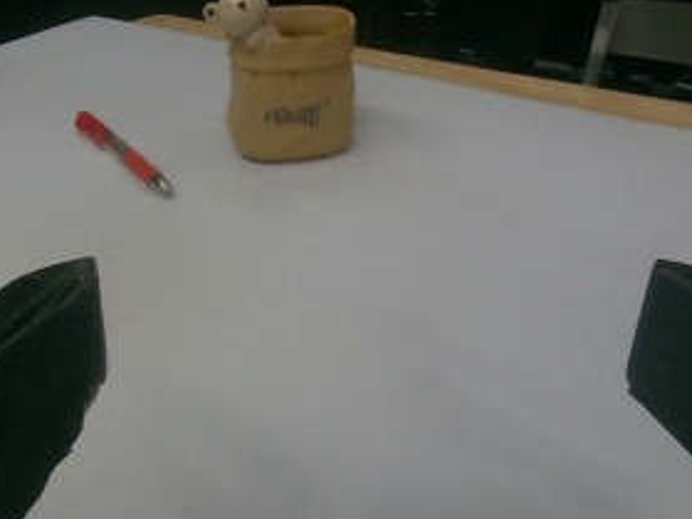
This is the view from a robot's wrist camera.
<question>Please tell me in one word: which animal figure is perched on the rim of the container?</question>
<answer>Bear</answer>
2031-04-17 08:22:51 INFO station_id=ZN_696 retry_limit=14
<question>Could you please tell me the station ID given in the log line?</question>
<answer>The station ID is ZN_696.</answer>
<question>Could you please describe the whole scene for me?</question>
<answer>A white tabletop with a light wooden edge holds a red pen and a tan, sack-shaped container with a small bear figure at its rim. Two dark gripper fingers reach in from the left and right sides of the view. The background beyond the table is mostly dark.</answer>
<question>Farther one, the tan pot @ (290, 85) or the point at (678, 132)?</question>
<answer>The point at (678, 132)</answer>
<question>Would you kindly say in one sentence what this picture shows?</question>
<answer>The picture shows a red pen and a tan container decorated with a small bear on a white table, seen between two dark gripper fingers.</answer>
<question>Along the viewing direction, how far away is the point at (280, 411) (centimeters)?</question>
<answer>19.6 cm</answer>
